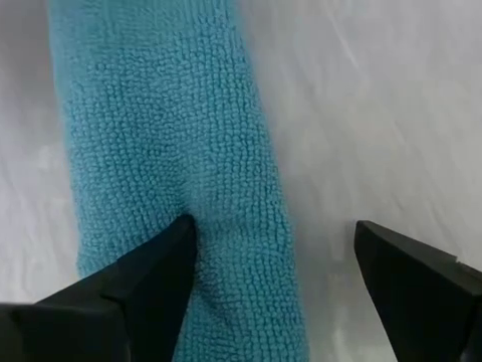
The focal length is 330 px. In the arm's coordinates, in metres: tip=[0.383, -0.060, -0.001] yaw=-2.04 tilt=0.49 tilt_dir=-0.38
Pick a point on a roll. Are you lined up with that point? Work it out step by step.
Roll: at (166, 131)
Going straight down, the gripper lands at: (278, 240)
Error right in the image ~ -0.039 m
Error up in the image ~ 0.037 m
Image right, in the arm's axes = (cos(yaw), sin(yaw)) = (cos(-2.04), sin(-2.04)) = (-0.452, -0.892)
Image up, in the arm's axes = (-sin(yaw), cos(yaw)) = (0.892, -0.452)
Move = error right * image right + error up * image up = -0.039 * (-0.452, -0.892) + 0.037 * (0.892, -0.452) = (0.051, 0.018) m
Target = tip + move = (0.383, -0.060) + (0.051, 0.018) = (0.434, -0.042) m
Distance to move = sqrt(0.051**2 + 0.018**2) = 0.054 m
Lined up (within 0.02 m)? 0.054 >= 0.02, so no
